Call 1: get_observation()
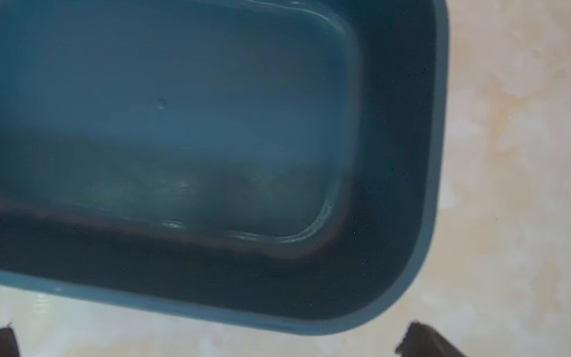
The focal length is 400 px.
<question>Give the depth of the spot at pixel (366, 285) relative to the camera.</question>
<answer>Approx. 17.9 centimetres</answer>
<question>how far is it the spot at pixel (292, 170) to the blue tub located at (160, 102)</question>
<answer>Approx. 8.1 centimetres</answer>
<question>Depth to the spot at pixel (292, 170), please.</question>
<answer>Approx. 22.4 centimetres</answer>
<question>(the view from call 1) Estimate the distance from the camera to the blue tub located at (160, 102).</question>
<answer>Approx. 20.8 centimetres</answer>
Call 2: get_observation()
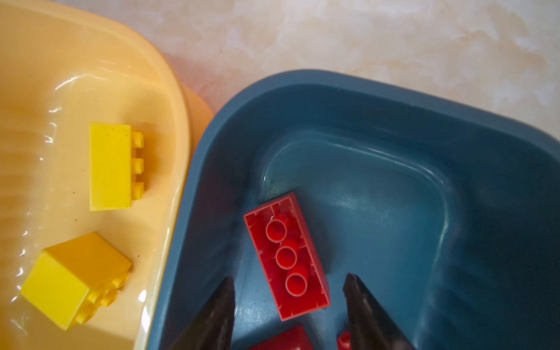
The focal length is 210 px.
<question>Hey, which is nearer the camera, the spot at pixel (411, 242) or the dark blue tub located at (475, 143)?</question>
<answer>The dark blue tub located at (475, 143)</answer>
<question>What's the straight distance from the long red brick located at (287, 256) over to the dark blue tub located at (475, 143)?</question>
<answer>Approx. 10.8 centimetres</answer>
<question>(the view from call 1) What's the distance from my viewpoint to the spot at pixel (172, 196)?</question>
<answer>Approx. 21.0 centimetres</answer>
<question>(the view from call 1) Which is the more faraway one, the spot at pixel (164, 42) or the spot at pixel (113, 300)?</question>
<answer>The spot at pixel (164, 42)</answer>
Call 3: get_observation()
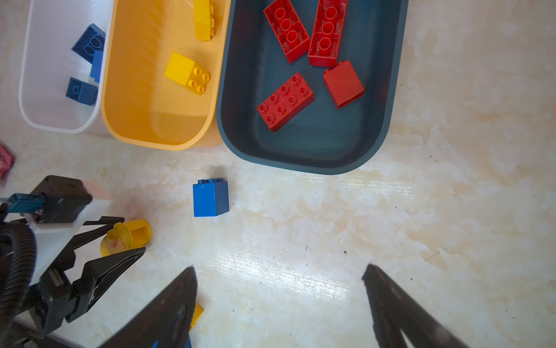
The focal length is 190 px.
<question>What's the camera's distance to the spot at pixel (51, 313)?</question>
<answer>Approx. 18.6 centimetres</answer>
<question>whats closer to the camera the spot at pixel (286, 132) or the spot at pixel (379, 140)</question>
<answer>The spot at pixel (379, 140)</answer>
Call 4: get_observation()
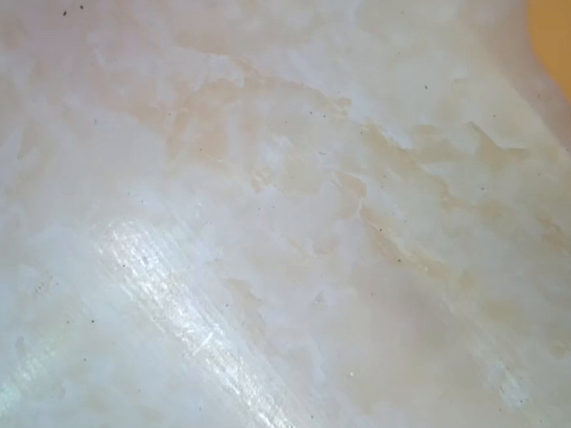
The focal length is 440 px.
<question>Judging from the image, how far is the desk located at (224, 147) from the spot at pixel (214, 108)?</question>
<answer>Approx. 1.8 centimetres</answer>
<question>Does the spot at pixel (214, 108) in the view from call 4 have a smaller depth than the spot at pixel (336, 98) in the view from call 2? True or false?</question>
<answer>False</answer>
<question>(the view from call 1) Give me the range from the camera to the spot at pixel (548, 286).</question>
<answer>Approx. 25.4 centimetres</answer>
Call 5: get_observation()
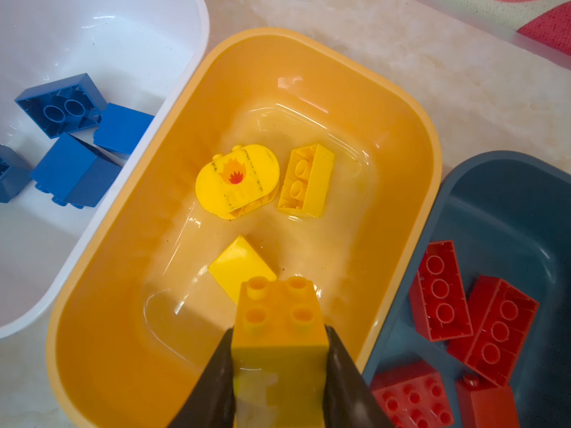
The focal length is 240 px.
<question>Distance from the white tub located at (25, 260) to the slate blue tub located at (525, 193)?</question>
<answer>Approx. 38.0 centimetres</answer>
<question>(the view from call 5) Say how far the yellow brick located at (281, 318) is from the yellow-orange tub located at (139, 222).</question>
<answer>Approx. 12.3 centimetres</answer>
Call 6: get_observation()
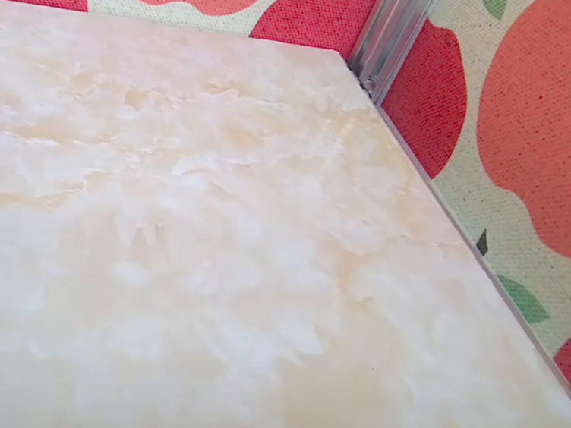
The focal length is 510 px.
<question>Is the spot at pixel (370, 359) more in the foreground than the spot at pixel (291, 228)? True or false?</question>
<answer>True</answer>
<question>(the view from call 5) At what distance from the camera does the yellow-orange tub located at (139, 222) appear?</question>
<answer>Approx. 15.6 centimetres</answer>
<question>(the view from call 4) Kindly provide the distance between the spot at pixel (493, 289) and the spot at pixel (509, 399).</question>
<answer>Approx. 4.6 centimetres</answer>
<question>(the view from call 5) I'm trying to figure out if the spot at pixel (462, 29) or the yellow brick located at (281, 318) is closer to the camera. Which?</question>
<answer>The yellow brick located at (281, 318)</answer>
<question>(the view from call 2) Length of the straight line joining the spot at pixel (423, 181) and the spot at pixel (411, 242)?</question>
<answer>Approx. 3.9 centimetres</answer>
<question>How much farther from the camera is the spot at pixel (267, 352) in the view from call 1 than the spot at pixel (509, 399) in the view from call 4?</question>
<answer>3.9 centimetres</answer>
